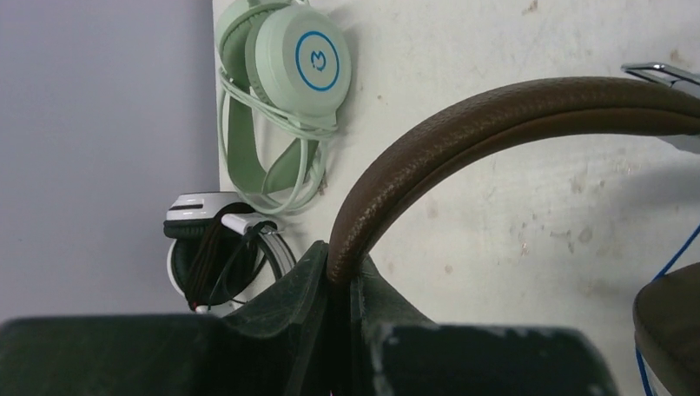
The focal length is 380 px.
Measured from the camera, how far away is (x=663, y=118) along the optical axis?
9.0cm

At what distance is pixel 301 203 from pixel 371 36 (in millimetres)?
186

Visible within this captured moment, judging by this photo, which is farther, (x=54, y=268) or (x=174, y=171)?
(x=174, y=171)

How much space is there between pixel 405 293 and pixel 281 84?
20.7 centimetres

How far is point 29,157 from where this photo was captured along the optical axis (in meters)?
0.44

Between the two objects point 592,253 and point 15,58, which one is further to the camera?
point 15,58

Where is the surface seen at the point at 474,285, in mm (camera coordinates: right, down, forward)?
(94, 66, 280)

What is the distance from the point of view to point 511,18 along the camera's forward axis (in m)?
0.27

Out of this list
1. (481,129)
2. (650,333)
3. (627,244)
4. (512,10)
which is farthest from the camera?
(512,10)

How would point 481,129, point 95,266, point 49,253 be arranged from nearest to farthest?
point 481,129
point 49,253
point 95,266

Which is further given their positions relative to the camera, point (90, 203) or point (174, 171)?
point (174, 171)

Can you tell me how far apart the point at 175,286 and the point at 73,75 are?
0.998 feet

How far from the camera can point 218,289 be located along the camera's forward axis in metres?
0.41

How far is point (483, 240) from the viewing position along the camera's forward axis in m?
0.28

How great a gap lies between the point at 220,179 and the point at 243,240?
0.21 metres

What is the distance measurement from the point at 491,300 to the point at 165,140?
19.58 inches

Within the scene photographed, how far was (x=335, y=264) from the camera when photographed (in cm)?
10.1

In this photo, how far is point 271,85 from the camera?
322 mm

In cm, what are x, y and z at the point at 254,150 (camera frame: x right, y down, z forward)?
(-11.9, -5.9, 47.5)

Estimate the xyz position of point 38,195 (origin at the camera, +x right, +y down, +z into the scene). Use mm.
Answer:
(-366, -2, 441)

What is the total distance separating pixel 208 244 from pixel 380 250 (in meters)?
0.20

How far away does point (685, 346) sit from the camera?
121 mm

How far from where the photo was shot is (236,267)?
0.42m
